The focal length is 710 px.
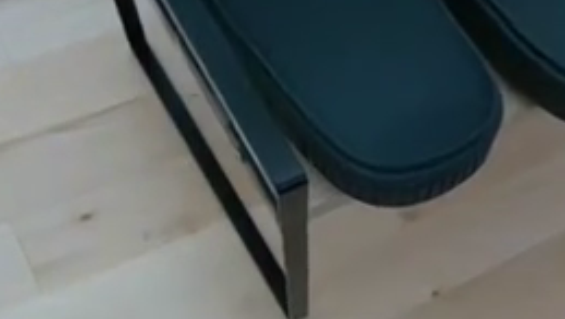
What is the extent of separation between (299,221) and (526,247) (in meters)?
0.220

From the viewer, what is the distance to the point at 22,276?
0.394 meters

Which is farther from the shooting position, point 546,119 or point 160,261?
point 546,119

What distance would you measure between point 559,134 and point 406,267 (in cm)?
15.0

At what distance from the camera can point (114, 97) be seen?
0.450m

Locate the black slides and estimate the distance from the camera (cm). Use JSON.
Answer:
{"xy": [350, 57], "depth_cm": 25.8}

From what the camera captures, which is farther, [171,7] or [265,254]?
[265,254]

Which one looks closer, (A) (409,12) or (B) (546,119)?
(A) (409,12)

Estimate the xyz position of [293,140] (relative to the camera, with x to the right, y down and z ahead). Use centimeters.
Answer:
(0.5, -0.6, 25.1)

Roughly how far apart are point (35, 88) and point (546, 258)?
319 mm

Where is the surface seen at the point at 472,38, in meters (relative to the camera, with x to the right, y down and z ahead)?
(0.077, -0.049, 0.284)

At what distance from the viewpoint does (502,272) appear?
40.9 cm

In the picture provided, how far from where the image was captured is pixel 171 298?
1.284 feet

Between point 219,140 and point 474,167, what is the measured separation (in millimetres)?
222

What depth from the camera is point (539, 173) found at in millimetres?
444

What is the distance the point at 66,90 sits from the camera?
0.450 meters

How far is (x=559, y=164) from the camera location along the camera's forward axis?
0.448 metres

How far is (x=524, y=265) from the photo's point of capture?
0.411m
